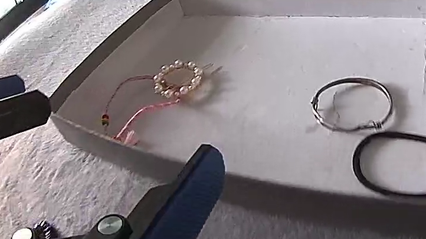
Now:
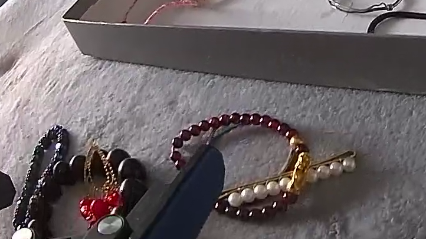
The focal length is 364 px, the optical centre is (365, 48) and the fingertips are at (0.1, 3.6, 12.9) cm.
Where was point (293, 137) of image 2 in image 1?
out of view
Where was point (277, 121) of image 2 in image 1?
out of view
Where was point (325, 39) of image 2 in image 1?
[308, 193]
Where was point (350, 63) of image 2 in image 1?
[333, 212]
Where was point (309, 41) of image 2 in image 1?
[291, 191]
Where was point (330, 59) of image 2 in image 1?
[310, 208]
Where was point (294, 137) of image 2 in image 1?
out of view
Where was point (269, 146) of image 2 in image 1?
out of view
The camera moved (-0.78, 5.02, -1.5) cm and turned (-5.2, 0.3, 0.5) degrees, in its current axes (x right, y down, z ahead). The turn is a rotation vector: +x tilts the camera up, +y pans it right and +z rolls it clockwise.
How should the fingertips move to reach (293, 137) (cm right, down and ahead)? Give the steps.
Same point in image 1: out of view, so can't triangulate
Depth by eye ≈ 14.9 cm
Right of the camera ≈ -3.1 cm
Down from the camera ≈ 3.8 cm
Offset = (right, down, depth) - fingertips = (-3.1, 3.8, 14.9) - (0.1, 3.6, 12.9) = (-3.2, 0.2, 2.0) cm
If I closed now, would that point be between the fingertips? no
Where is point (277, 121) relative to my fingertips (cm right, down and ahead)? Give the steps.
Same point in image 1: out of view, so can't triangulate
Depth by eye ≈ 15.8 cm
Right of the camera ≈ -4.0 cm
Down from the camera ≈ 3.3 cm
Offset = (right, down, depth) - fingertips = (-4.0, 3.3, 15.8) - (0.1, 3.6, 12.9) = (-4.1, -0.3, 2.9) cm
If I closed now, would that point be between the fingertips? no
